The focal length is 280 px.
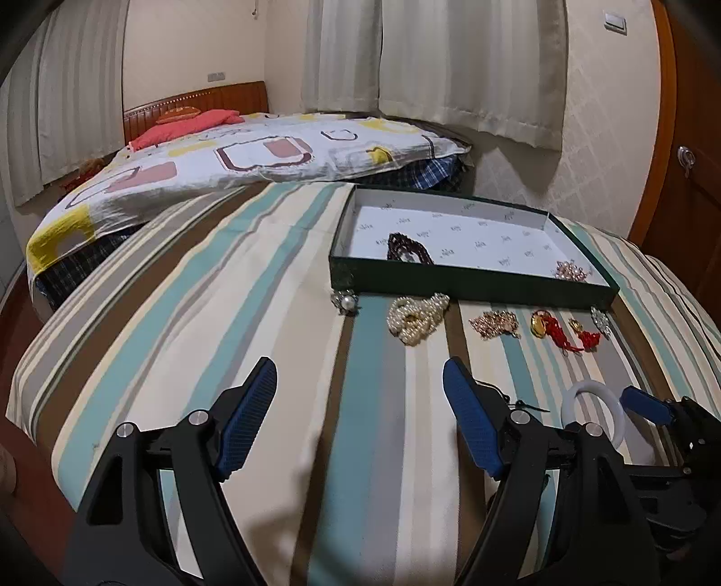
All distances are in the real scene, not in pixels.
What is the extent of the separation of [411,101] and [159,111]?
2.134m

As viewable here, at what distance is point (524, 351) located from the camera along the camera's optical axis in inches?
7.72

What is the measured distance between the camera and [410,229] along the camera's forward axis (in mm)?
351

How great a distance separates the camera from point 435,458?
133 millimetres

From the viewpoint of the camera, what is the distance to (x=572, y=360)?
18.5 centimetres

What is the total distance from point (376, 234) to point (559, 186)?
33.69 inches

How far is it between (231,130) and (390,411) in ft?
4.685

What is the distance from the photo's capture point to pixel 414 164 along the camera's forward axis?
86.3cm

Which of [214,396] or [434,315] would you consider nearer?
[214,396]

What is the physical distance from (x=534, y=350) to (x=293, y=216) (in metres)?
0.336

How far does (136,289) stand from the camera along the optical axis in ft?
0.787

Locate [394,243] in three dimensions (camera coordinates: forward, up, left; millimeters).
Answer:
(293, 51, -36)

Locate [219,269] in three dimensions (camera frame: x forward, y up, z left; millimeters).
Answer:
(268, 23, 150)

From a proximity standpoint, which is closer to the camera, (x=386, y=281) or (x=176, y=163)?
(x=386, y=281)

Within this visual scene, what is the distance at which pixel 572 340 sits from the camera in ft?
0.669

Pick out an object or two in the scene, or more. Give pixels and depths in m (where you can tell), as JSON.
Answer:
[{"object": "patterned quilt", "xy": [225, 167], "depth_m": 0.560}, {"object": "dark bead strand", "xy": [408, 248]}]

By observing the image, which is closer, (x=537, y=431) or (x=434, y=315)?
(x=537, y=431)

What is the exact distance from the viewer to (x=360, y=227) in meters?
0.349
